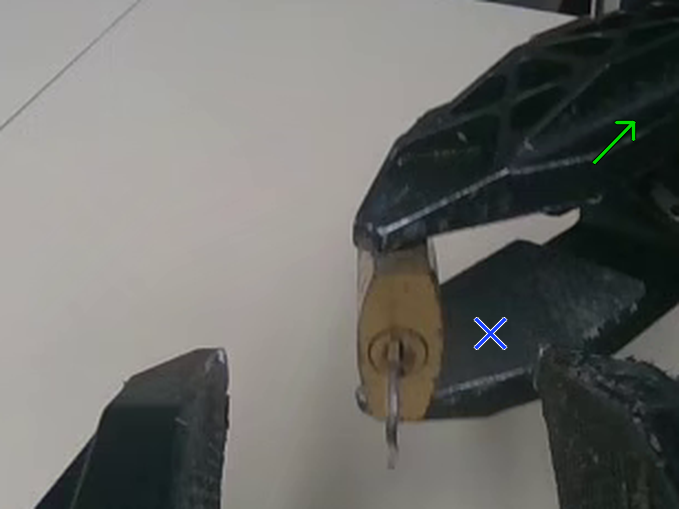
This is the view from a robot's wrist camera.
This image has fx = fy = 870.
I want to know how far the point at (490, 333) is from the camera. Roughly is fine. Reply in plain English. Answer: In camera coordinates, the point at (490, 333) has a depth of 6 in.
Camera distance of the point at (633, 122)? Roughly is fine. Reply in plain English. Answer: From where the picture was taken, the point at (633, 122) is about 5 in away.
